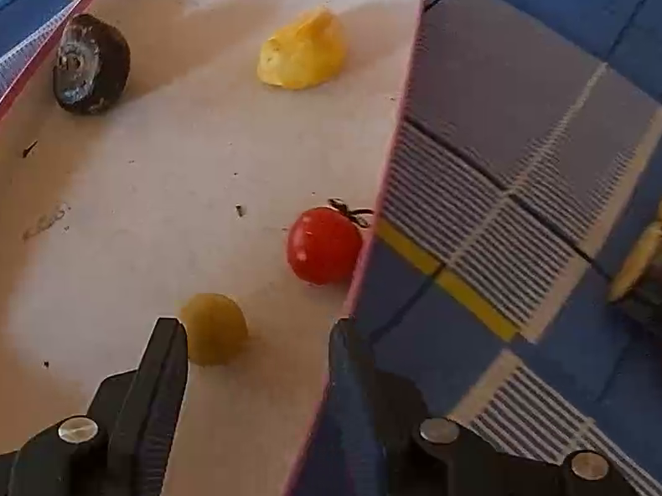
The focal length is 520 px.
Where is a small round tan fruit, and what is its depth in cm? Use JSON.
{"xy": [214, 322], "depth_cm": 16.5}
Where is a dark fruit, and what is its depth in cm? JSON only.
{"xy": [89, 64], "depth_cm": 23.7}
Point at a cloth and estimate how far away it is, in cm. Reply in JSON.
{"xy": [596, 64], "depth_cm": 21.8}
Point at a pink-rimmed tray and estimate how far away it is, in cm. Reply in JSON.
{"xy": [69, 231], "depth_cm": 21.8}
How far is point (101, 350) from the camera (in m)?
0.183
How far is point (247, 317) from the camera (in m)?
0.180
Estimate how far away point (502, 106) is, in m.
0.215
